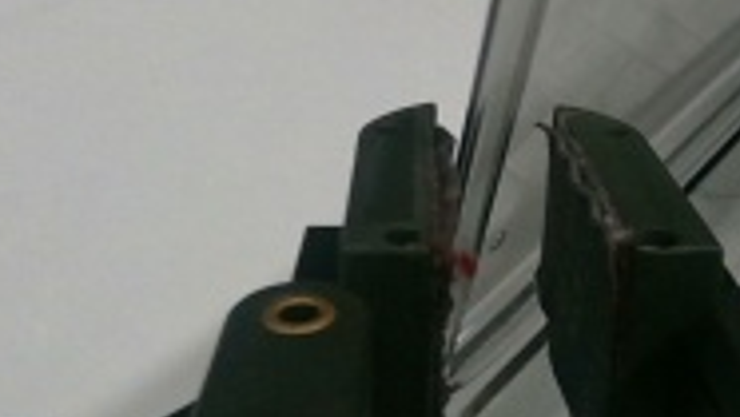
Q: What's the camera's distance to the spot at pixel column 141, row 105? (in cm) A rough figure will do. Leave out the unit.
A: 24
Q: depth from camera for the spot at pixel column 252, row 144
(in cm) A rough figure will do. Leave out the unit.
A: 23
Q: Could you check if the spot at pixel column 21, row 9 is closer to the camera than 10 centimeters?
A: No
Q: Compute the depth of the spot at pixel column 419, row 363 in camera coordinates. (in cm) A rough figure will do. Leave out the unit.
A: 8
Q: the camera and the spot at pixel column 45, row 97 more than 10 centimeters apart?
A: Yes
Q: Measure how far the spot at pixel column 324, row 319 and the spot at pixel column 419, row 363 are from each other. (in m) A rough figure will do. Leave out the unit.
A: 0.01
